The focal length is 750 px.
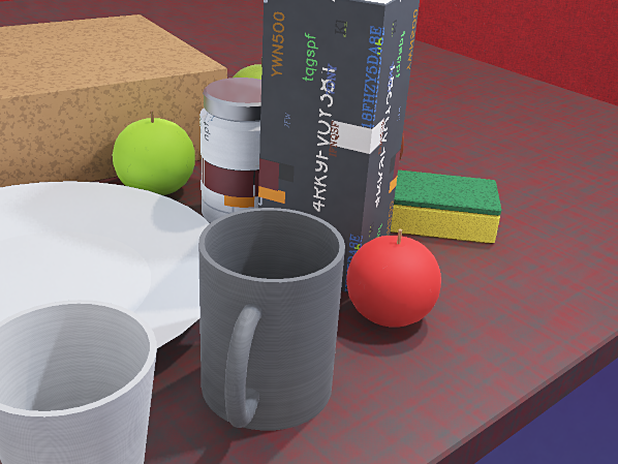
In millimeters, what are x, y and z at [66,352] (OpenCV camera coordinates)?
(-118, 59, 366)

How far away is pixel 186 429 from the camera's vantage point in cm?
41.3

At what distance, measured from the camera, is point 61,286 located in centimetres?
51.8

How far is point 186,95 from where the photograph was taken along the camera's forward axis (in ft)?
2.237

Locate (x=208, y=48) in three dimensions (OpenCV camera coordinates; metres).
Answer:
(-0.141, -0.256, 1.048)

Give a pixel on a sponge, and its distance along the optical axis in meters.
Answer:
(445,207), 0.600 meters

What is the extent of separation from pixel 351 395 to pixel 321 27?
223 millimetres

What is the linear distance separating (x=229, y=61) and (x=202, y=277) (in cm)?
65.7

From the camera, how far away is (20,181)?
2.073ft

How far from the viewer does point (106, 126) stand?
653 millimetres

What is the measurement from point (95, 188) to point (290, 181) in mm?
190

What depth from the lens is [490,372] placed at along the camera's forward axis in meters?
0.471

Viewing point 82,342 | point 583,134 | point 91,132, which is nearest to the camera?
point 82,342

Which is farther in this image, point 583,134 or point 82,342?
point 583,134

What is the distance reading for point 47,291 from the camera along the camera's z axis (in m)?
0.512

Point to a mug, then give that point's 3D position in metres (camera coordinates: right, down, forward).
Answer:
[276, 312], at (-0.016, 0.040, 0.377)

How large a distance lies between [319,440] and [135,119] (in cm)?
36.8

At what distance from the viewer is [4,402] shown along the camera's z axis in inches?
13.58

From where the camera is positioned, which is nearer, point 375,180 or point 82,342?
point 82,342
